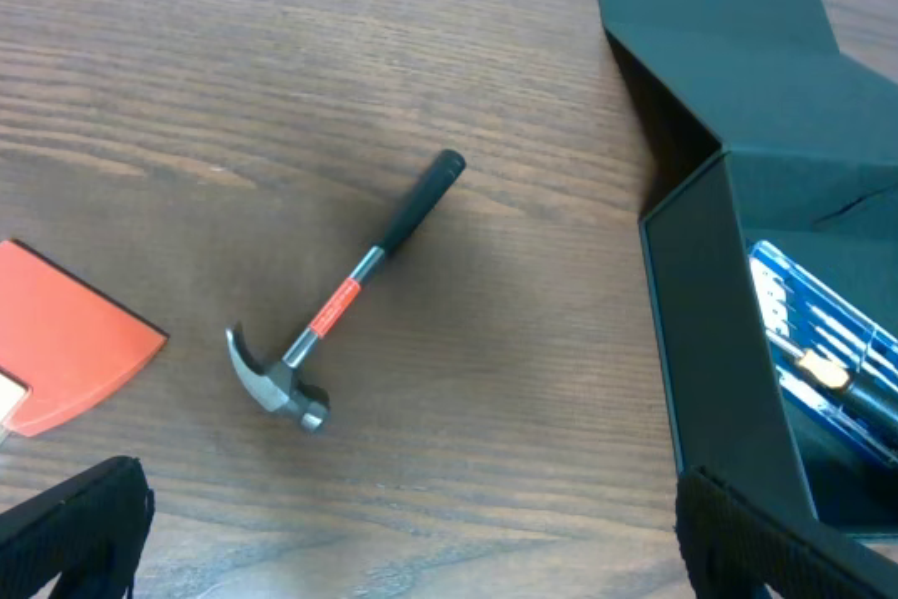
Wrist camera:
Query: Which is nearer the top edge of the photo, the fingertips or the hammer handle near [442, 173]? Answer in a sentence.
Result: The hammer handle near [442, 173] is closer to the top edge than the fingertips.
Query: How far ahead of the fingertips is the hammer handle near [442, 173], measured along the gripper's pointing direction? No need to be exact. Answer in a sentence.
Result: I'd say 25cm.
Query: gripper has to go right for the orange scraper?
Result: No
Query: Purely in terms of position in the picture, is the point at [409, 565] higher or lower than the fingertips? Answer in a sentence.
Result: The point at [409, 565] is lower in the picture.
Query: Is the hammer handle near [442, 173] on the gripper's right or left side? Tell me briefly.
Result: right
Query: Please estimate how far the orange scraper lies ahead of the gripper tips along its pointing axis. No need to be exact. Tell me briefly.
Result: Estimated 15cm.
